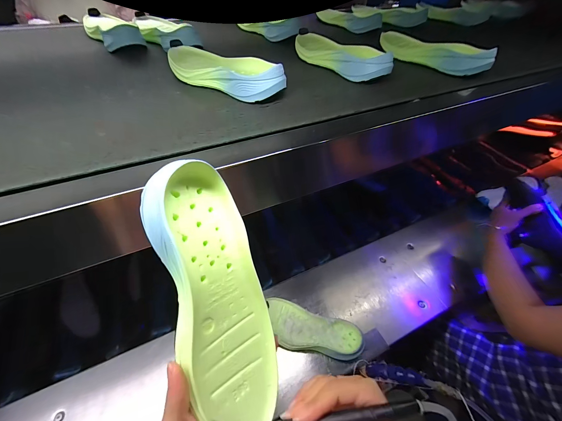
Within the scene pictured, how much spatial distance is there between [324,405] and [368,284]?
48.1cm

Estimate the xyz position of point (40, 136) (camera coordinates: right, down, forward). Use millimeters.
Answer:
(-315, -98, 317)

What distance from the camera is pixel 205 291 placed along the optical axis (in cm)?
23.4

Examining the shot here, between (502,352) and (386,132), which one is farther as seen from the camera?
(386,132)

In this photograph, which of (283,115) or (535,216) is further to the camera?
(535,216)

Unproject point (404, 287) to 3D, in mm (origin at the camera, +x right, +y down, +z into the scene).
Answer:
(330, 205, 644)

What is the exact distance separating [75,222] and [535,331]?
0.99m

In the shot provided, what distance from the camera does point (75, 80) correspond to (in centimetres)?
44.5

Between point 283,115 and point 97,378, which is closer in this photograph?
point 283,115

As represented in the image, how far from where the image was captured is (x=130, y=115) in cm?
36.3

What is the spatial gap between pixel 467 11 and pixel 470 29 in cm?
20.7

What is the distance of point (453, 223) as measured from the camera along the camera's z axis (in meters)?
0.79

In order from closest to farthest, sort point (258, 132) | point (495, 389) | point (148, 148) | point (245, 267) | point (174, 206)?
1. point (174, 206)
2. point (245, 267)
3. point (148, 148)
4. point (258, 132)
5. point (495, 389)

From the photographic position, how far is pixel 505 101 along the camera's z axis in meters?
0.97

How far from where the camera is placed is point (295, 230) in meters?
0.86

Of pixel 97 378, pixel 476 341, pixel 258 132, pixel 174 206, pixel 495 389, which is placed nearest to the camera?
pixel 174 206

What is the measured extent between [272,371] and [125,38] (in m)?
0.69

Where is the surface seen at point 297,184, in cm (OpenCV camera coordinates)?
(5.2, -8.2, 76.0)

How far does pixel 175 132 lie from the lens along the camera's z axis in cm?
32.9

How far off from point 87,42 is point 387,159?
86.9cm

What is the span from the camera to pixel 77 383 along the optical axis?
0.48 m

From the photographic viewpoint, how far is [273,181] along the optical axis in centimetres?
76.1

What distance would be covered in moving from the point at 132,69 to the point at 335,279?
2.196 ft
